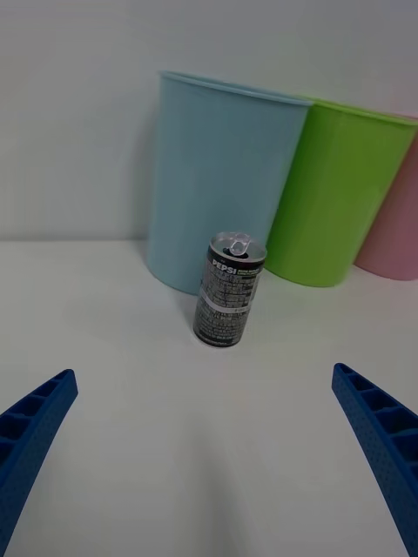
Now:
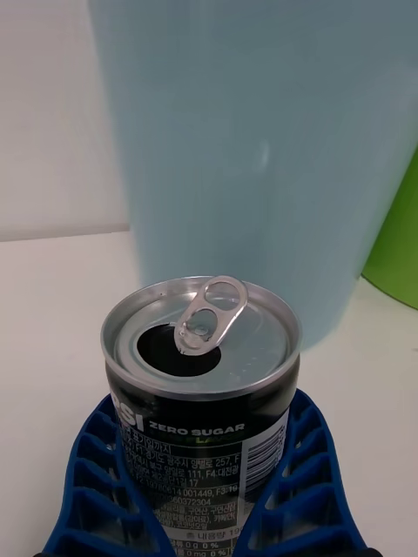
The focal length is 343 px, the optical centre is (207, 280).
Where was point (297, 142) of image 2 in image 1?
[241, 192]
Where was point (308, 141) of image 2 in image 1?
[245, 192]
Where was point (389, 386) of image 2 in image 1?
[278, 307]
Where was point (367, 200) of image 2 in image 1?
[264, 217]
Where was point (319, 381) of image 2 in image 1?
hidden
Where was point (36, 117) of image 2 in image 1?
[93, 169]
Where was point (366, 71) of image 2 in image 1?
[262, 173]
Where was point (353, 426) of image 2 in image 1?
[263, 318]
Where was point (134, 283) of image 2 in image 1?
[142, 265]
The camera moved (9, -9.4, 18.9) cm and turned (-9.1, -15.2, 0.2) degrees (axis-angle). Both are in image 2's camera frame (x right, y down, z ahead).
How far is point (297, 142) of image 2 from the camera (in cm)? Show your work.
Same point in image 1: (241, 192)
Lens distortion: small
With the camera's turn undone = (241, 192) rotated by (9.1, 15.2, -0.2) degrees = (342, 122)
Shift in x = 342 - 297 = 45 px
Pixels from centre = 342 - 207 = 135 px
Depth = (focal length * move right - pixels from centre * move ahead) / shift = (343 * 9 - 135 * 18.9) / 45 = (3087 - 2551.5) / 45 = 535.5 / 45 = 11.9 cm
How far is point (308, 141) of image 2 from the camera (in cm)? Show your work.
Same point in image 1: (245, 192)
Lens distortion: small
With the camera's turn undone = (245, 192) rotated by (9.1, 15.2, -0.2) degrees = (347, 122)
Shift in x = 347 - 308 = 39 px
Pixels from centre = 347 - 207 = 140 px
Depth = (focal length * move right - pixels from centre * move ahead) / shift = (343 * 9 - 140 * 18.9) / 39 = (3087 - 2646) / 39 = 441 / 39 = 11.3 cm
